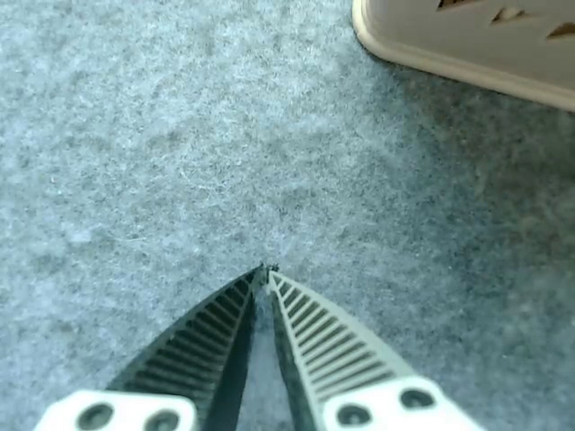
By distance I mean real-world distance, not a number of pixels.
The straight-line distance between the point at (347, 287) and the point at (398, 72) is 0.08 meters.
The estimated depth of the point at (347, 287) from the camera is 0.14 meters.
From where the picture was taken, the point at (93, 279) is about 0.14 meters away.
